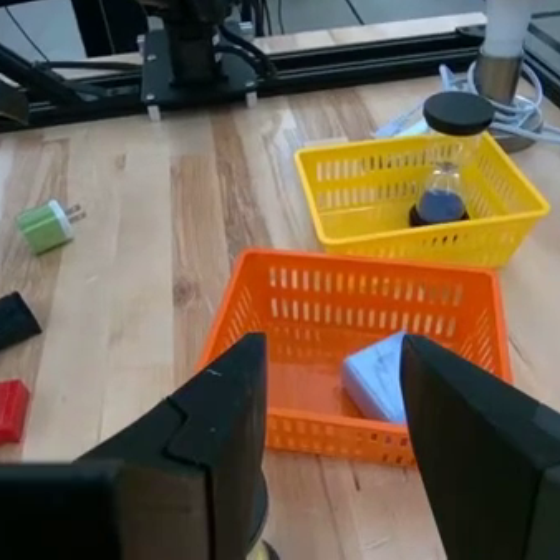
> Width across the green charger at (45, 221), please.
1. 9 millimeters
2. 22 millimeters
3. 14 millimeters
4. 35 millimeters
4
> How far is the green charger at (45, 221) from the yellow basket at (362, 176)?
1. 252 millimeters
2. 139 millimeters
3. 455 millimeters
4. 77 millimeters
1
